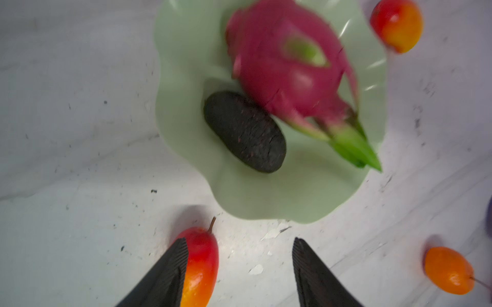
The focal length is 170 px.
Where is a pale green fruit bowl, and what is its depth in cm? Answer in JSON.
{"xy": [316, 180], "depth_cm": 17.9}
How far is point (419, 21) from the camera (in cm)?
23.7
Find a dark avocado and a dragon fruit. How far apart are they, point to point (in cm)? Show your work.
Dark avocado: pixel (243, 125), depth ≈ 15.0 cm
Dragon fruit: pixel (291, 64), depth ≈ 12.1 cm
Gap across the image ≈ 4.9 cm
Depth gap = 15.0 − 12.1 = 2.9 cm
Straight-line distance = √(gap across the image² + depth gap²) = √(4.9² + 2.9²) = 5.7 cm
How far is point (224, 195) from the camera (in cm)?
13.9
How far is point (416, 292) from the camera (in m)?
0.286
